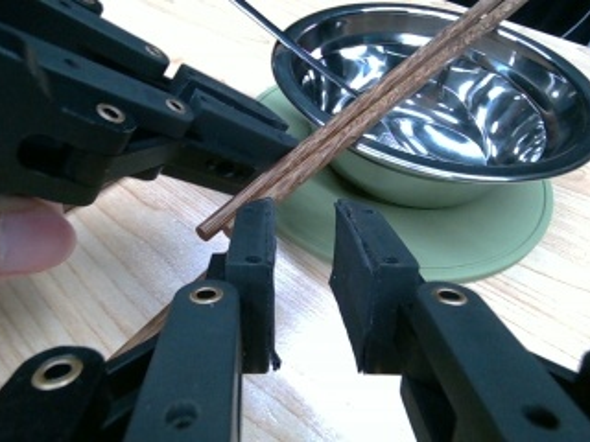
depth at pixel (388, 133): 20.2 centimetres
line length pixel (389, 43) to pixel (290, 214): 11.6 centimetres
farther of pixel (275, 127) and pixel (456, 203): pixel (456, 203)
